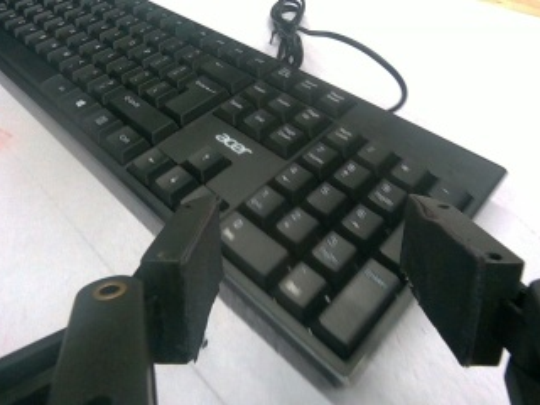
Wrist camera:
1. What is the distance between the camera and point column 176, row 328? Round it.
~0.07 m
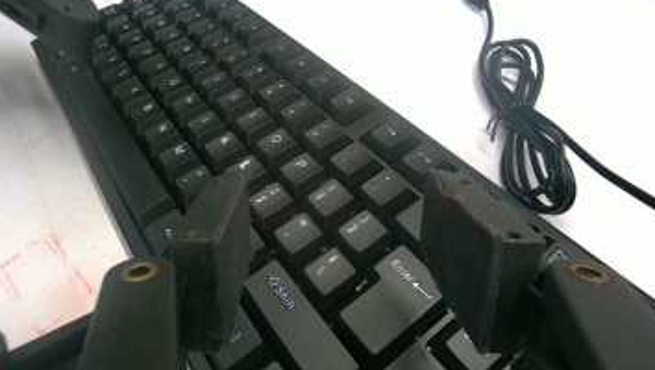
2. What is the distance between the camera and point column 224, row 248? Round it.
~0.07 m
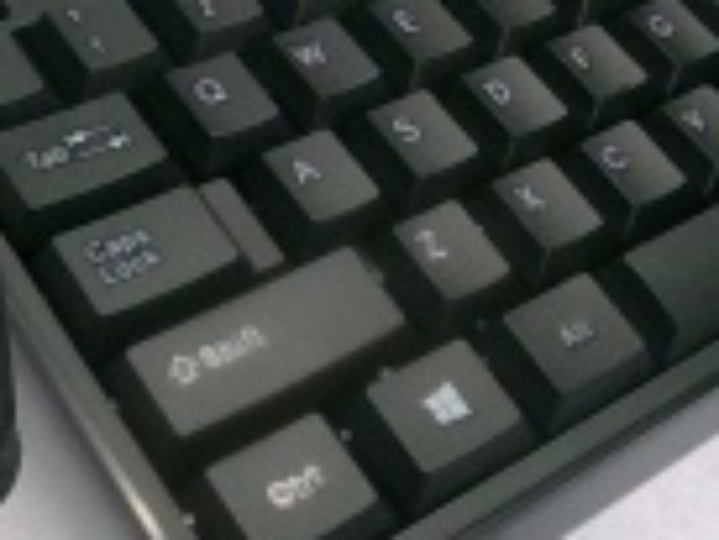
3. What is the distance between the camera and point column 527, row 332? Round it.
~0.16 m
